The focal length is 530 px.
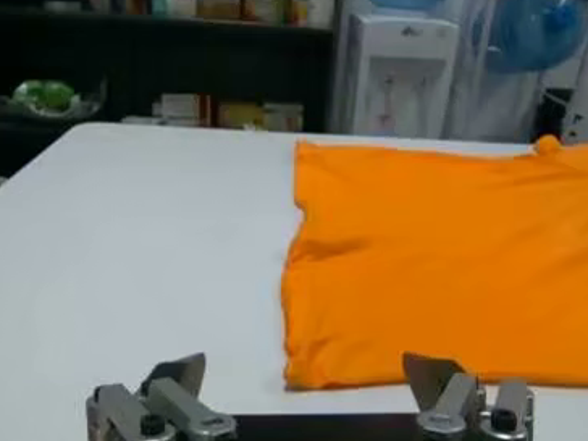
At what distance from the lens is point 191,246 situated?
43.9 cm

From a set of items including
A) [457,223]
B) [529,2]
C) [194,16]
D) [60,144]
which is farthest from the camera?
[194,16]

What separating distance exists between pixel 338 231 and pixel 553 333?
0.188 m

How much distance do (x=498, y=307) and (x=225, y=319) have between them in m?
0.193

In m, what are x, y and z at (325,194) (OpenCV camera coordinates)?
(0.032, -0.026, 0.547)

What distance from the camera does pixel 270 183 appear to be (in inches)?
22.66

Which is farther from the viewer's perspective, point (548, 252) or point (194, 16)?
point (194, 16)

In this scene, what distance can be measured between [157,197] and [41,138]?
1.765 meters

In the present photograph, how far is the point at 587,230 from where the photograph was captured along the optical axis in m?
0.506

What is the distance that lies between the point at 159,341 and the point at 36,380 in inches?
2.80

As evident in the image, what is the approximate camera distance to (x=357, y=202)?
53.6cm

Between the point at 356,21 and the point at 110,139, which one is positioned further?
the point at 356,21

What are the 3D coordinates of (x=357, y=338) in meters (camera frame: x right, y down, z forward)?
(0.040, 0.075, 0.335)

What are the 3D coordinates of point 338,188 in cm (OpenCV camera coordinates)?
(4.7, -3.4, 56.9)

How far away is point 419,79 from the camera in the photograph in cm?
167.8

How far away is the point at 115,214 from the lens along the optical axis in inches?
19.13

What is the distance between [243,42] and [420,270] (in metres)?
1.685

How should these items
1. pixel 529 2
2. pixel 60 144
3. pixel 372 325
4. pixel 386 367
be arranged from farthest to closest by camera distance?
pixel 529 2
pixel 60 144
pixel 372 325
pixel 386 367

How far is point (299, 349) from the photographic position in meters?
0.319

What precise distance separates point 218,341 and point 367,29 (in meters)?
1.441

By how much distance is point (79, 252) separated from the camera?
16.41 inches

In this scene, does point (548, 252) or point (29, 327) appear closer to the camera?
point (29, 327)

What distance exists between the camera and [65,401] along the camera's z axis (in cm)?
27.4
